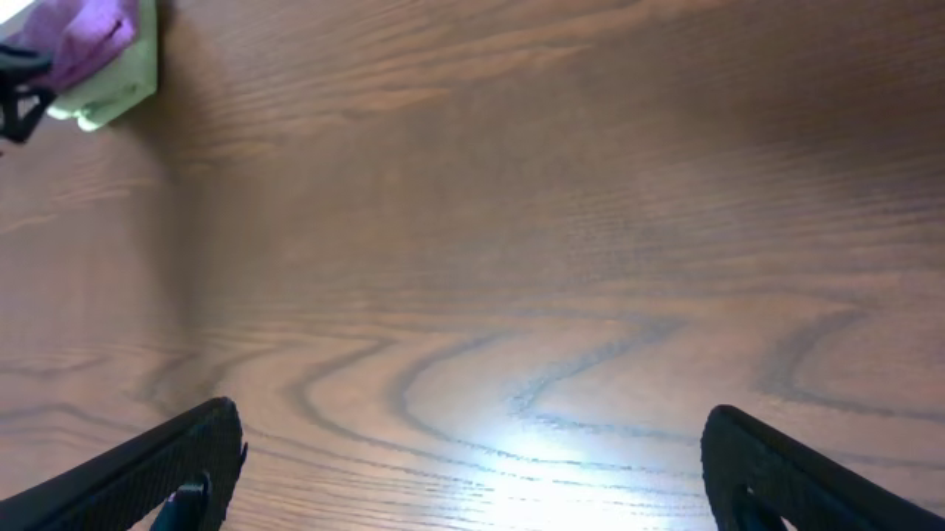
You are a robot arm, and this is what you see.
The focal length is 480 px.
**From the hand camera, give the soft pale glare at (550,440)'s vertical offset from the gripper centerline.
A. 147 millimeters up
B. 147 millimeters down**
B

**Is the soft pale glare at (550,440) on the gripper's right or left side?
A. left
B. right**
B

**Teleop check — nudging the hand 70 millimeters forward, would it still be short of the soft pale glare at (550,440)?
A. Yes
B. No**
A

